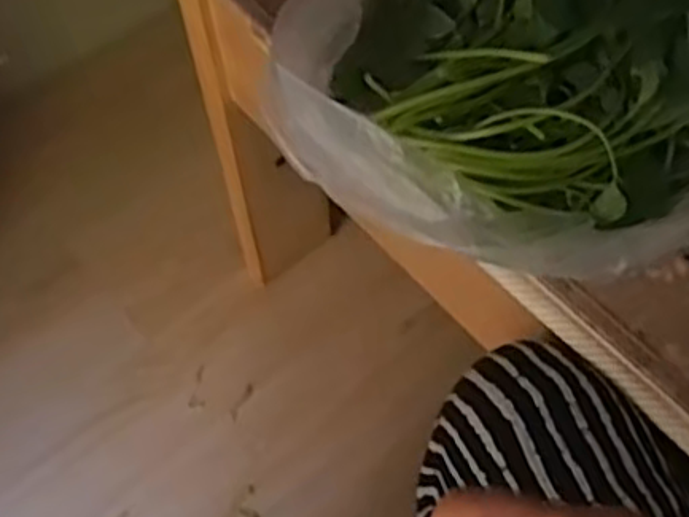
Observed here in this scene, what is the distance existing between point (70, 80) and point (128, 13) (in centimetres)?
11.2

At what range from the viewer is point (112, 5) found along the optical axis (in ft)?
3.815

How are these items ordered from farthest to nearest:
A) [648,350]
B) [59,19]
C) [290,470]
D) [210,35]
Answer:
[59,19]
[290,470]
[210,35]
[648,350]

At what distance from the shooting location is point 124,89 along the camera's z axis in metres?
1.169

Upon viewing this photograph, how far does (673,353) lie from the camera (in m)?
0.429

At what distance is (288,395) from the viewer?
36.64 inches

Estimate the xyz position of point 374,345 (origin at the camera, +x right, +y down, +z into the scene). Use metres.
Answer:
(0.032, 0.090, 0.934)

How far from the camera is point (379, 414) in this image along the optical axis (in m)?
0.901

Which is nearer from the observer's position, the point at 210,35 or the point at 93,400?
the point at 210,35

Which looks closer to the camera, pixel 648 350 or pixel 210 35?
pixel 648 350

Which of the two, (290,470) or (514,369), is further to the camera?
(290,470)

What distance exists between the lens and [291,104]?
0.443 metres

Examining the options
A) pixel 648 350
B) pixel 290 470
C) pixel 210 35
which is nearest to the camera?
pixel 648 350

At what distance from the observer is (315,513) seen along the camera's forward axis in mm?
871

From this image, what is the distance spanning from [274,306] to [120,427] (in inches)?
7.60

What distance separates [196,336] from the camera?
97.7 centimetres

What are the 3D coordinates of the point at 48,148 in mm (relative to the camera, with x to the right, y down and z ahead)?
(-361, -136, 1153)

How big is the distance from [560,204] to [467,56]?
0.092m

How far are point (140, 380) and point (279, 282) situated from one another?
0.172 metres

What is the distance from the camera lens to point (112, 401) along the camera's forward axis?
3.114 ft

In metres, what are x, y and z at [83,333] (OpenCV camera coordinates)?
(-0.273, 0.078, 0.997)

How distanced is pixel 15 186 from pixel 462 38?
77.9cm

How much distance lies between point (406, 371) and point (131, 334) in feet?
0.976
